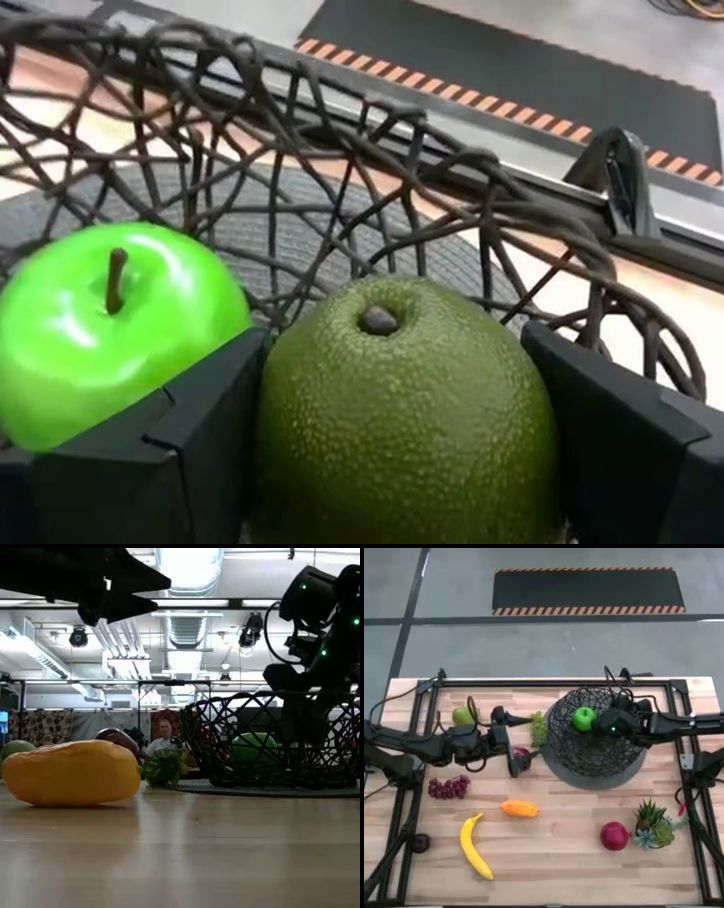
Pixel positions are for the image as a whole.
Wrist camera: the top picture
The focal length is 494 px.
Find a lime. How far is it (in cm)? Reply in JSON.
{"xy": [400, 409], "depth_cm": 7.7}
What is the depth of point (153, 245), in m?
0.155
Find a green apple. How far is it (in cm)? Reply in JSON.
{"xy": [108, 327], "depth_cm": 13.9}
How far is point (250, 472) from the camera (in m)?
0.086
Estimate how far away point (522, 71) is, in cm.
169.9
